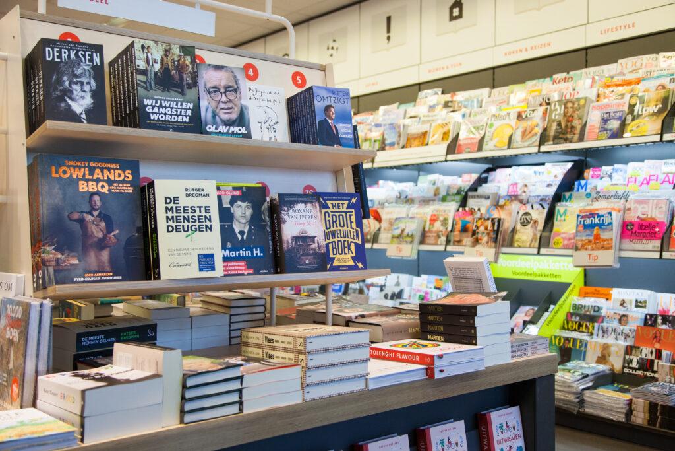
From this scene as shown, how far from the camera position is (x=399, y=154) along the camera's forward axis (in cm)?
421

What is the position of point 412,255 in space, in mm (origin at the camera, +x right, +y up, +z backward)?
(464, -184, -4000)

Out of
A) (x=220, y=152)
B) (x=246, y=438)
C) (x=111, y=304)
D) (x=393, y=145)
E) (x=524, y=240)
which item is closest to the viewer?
(x=246, y=438)

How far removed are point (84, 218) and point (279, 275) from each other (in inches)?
24.5

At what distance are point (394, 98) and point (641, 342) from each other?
10.5 ft

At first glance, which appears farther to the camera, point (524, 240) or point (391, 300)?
point (391, 300)

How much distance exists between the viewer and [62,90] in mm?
1810

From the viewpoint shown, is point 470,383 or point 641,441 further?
point 641,441

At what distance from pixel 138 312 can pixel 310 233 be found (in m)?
0.73

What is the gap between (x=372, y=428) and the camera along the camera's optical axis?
2.25 metres

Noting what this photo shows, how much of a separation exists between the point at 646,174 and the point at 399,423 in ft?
6.47

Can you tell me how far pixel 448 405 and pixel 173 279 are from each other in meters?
1.23

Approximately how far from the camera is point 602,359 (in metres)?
3.37

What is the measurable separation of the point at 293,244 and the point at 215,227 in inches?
12.6

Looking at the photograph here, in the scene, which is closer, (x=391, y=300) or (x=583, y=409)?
(x=583, y=409)

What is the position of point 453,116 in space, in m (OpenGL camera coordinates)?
(0.73, 0.68, -4.04)

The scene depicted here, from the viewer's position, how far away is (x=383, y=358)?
89.2 inches

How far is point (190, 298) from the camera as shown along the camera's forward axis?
3.37 meters

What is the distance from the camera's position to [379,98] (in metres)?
5.89

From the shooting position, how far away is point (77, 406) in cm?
149

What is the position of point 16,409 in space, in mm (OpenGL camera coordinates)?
(-848, -484, -1701)

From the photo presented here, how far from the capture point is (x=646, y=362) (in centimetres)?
321

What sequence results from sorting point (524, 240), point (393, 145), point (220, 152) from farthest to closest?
point (393, 145)
point (524, 240)
point (220, 152)
